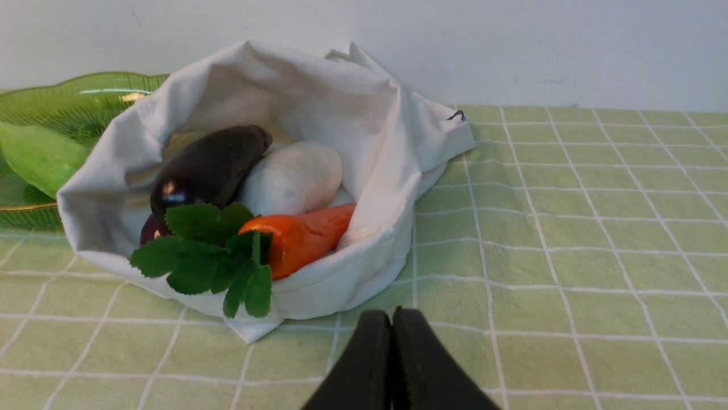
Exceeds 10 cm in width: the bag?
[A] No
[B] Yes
[B]
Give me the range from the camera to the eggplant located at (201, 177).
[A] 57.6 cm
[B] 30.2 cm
[B]
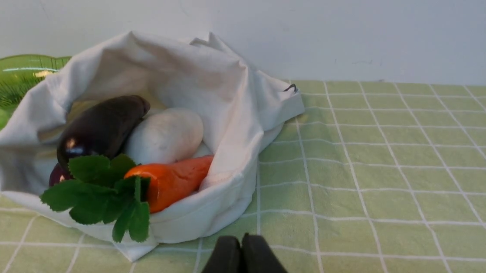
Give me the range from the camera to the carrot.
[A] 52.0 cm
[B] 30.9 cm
[B]
